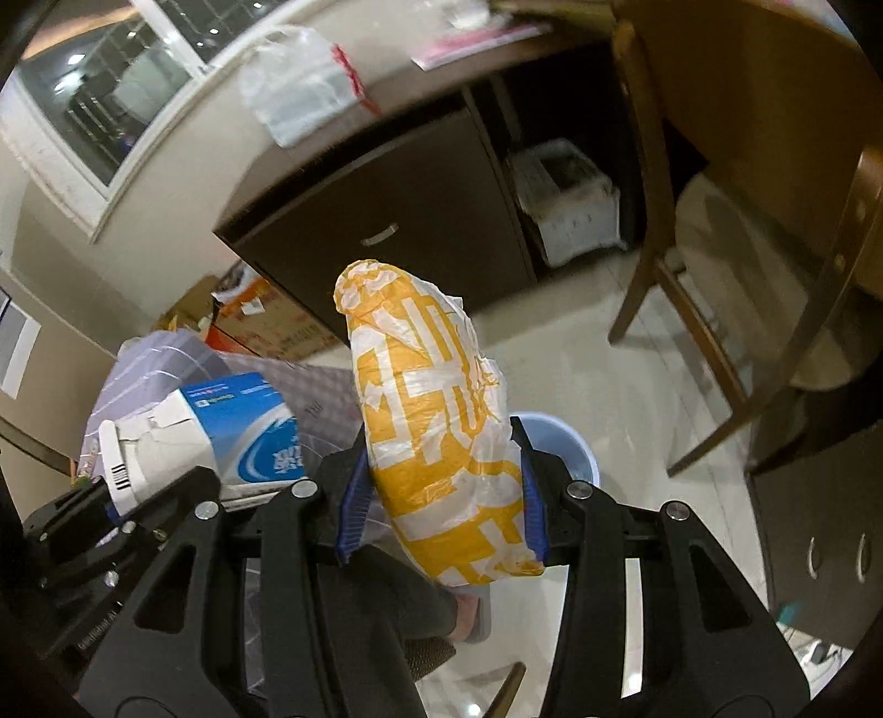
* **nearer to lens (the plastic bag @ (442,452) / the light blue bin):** the plastic bag
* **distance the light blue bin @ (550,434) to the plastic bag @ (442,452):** 20.2 inches
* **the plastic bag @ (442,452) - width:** 1.7 inches
